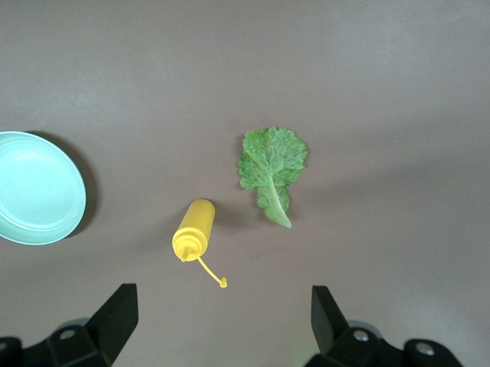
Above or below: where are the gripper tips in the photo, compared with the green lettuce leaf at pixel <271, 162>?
below
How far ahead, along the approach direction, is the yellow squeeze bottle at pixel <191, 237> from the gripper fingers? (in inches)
8.8 inches
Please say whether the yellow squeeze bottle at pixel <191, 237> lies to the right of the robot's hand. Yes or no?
no
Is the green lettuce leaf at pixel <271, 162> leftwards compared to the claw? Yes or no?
no
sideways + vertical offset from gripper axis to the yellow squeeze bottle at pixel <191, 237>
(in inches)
2.3 inches to the left / 1.4 inches down
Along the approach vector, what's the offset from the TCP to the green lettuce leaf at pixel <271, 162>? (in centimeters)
33.6 centimeters
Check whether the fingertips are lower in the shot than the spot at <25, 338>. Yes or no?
no
